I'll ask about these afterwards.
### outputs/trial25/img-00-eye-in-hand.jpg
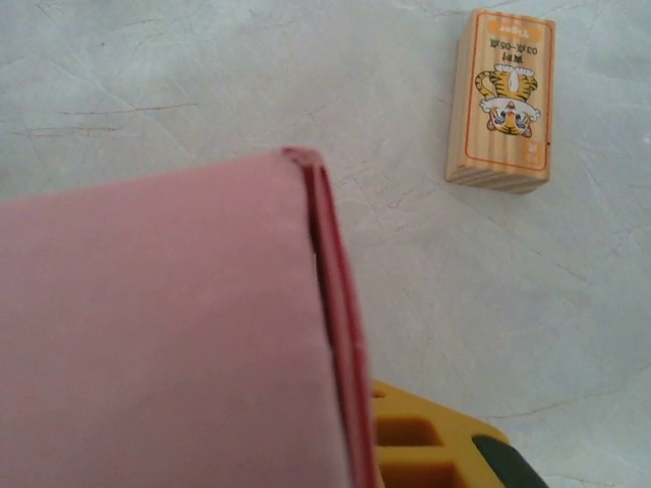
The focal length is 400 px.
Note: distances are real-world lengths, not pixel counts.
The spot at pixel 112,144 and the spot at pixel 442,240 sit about 12 centimeters from each other.
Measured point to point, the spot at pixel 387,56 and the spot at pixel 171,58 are 8 centimeters apart.
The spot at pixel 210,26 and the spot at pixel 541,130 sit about 12 centimeters from each other.
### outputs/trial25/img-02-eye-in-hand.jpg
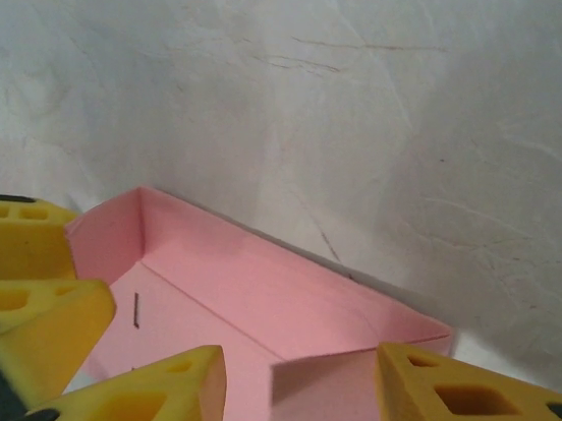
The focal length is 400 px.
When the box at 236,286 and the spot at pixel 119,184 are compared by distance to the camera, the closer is the box at 236,286.
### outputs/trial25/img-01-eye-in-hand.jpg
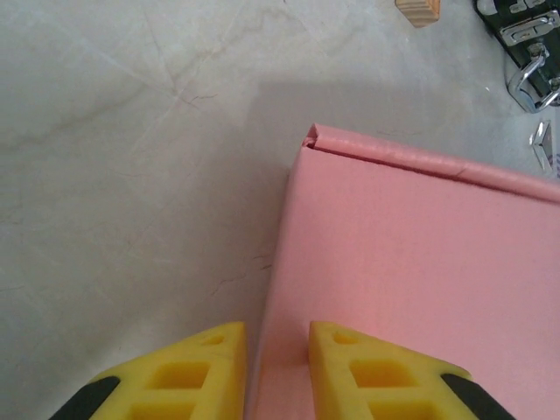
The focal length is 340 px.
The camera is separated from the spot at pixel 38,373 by 8 centimeters.
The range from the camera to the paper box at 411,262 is 11 centimeters.
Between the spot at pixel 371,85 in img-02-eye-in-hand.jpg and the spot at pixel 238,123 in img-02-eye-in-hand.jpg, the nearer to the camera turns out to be the spot at pixel 371,85 in img-02-eye-in-hand.jpg.
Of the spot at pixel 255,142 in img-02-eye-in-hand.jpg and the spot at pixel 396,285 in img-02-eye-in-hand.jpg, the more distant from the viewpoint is the spot at pixel 255,142 in img-02-eye-in-hand.jpg.
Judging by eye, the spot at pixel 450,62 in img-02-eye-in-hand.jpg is 9 centimeters from the camera.
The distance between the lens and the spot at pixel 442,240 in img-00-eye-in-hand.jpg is 13 centimeters.
